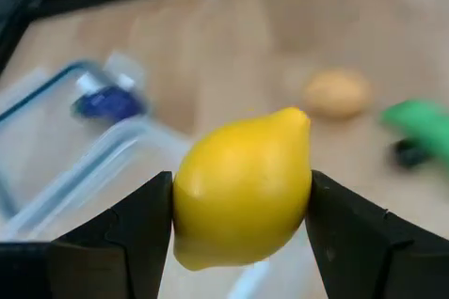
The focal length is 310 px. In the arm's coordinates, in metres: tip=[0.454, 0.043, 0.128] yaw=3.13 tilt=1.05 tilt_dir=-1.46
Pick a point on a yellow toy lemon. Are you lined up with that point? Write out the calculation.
Yellow toy lemon: pixel (242, 190)
Spot straight below the gripper: (239, 186)
Error right in the image ~ 0.004 m
Error up in the image ~ -0.015 m
Image right, in the arm's axes = (cos(yaw), sin(yaw)) = (cos(3.13), sin(3.13)) = (-1.000, 0.012)
Image up, in the arm's axes = (-sin(yaw), cos(yaw)) = (-0.012, -1.000)
Move = error right * image right + error up * image up = 0.004 * (-1.000, 0.012) + (-0.015) * (-0.012, -1.000) = (-0.004, 0.015) m
Target = tip + move = (0.454, 0.043) + (-0.004, 0.015) = (0.450, 0.058) m
Length of the move = sqrt((-0.004)**2 + 0.015**2) = 0.016 m
Lined up (within 0.02 m)? 0.016 < 0.02, so yes
